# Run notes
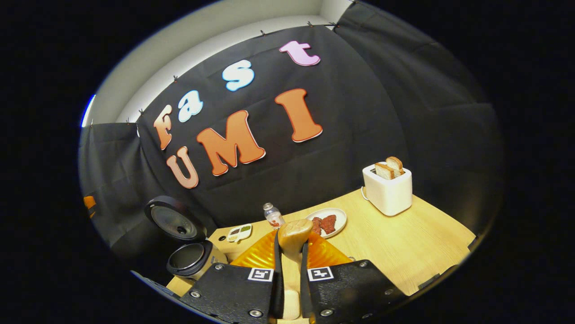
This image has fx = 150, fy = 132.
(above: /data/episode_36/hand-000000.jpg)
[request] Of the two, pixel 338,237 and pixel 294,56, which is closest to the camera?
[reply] Pixel 338,237
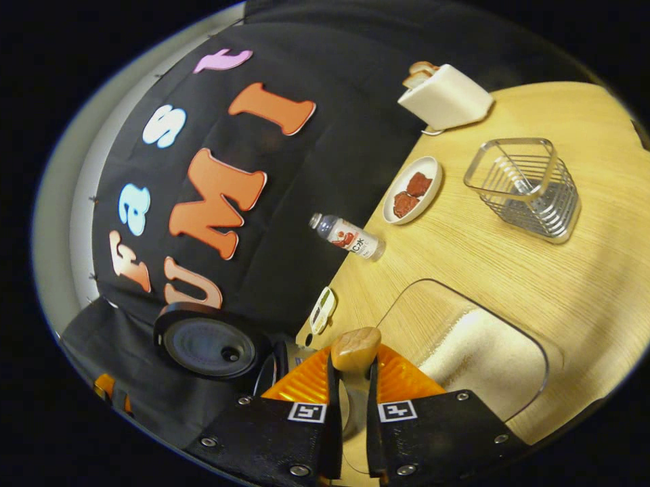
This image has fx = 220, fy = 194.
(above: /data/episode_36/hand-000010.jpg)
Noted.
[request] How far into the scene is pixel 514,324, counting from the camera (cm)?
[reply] 14 centimeters
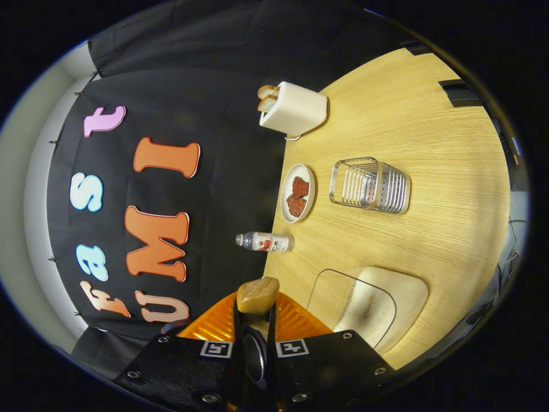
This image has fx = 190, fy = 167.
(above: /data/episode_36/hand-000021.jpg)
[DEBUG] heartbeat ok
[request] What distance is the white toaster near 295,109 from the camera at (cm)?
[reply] 42 centimeters
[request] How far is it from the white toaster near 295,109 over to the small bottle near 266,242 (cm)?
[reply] 45 centimeters
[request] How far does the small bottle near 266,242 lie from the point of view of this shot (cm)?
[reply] 57 centimeters
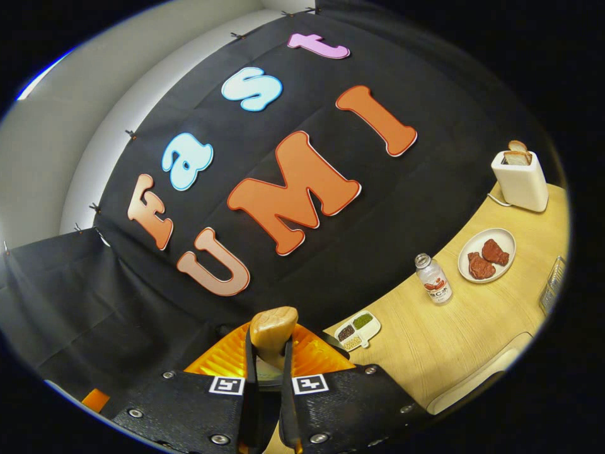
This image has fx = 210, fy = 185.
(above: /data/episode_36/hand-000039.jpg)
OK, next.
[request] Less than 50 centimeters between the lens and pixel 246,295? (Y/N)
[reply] N
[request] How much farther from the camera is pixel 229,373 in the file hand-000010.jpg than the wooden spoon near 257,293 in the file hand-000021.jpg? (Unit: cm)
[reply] 32 centimeters
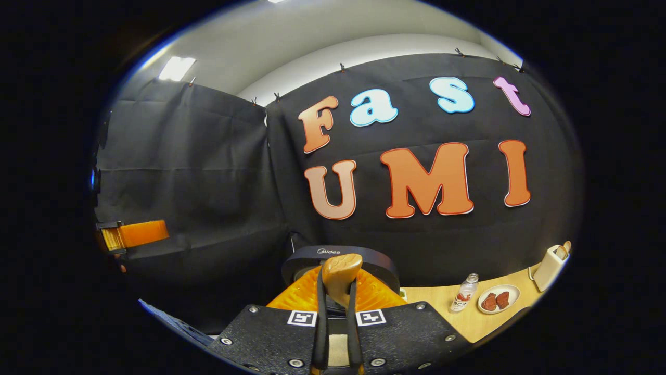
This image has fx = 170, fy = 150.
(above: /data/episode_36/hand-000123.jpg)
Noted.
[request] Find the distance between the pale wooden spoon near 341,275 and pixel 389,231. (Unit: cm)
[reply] 59 centimeters
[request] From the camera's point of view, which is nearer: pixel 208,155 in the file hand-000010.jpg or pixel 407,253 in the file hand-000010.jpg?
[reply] Pixel 407,253 in the file hand-000010.jpg
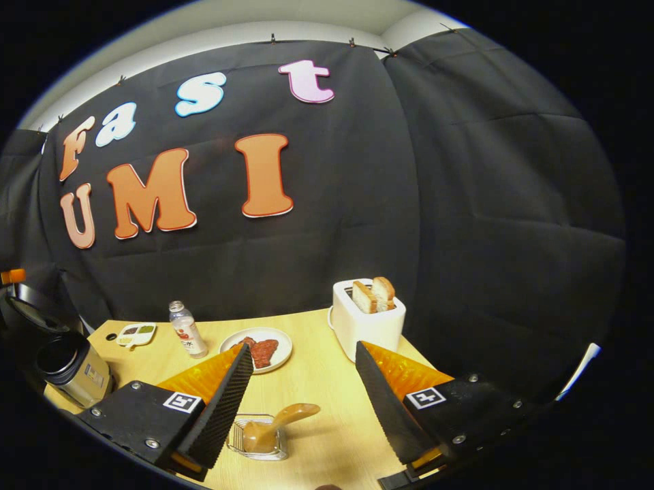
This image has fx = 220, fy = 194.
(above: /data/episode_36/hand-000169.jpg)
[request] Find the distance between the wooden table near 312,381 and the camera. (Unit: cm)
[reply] 39 centimeters
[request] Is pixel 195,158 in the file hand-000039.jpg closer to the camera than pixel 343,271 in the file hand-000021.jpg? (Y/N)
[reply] N
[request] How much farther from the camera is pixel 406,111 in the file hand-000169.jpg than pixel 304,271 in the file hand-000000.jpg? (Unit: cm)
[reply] 63 centimeters
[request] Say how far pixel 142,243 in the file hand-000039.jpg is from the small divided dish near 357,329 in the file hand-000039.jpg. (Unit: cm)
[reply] 105 centimeters
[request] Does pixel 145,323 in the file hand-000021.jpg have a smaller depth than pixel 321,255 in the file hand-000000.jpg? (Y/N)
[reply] N
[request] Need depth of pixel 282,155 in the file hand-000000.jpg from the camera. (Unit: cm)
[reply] 72 centimeters
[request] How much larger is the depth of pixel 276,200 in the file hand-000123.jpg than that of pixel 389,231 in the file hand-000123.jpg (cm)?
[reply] 43 centimeters
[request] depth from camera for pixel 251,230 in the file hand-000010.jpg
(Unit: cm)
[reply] 71 centimeters
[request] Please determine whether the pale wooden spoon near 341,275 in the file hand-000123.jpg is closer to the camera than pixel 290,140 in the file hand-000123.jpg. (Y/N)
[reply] Y
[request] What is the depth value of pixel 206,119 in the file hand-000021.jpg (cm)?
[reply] 66 centimeters
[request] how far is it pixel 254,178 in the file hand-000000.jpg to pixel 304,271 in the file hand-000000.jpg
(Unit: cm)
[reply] 71 centimeters
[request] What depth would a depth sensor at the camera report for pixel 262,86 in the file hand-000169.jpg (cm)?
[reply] 54 centimeters
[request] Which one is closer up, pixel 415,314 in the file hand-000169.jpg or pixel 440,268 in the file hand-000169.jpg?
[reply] Pixel 440,268 in the file hand-000169.jpg
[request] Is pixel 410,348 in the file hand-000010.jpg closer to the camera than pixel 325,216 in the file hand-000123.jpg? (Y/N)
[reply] Y
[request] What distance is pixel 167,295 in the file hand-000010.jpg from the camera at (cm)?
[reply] 79 centimeters
